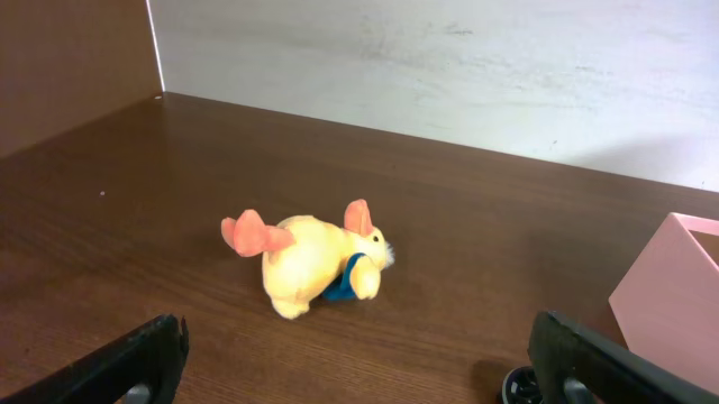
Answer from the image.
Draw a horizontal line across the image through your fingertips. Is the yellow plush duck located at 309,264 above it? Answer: Yes
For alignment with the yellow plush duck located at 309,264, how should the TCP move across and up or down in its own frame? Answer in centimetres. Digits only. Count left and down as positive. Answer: [3.8, 8.8]
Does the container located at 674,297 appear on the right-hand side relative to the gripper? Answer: Yes
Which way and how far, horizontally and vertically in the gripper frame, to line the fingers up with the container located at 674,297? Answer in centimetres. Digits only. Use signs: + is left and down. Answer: [-22.3, 10.1]
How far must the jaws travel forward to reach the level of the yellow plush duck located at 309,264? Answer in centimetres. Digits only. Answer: 15.3
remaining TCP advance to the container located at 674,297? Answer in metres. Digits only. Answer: 0.131
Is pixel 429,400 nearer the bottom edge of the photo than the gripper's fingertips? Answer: Yes
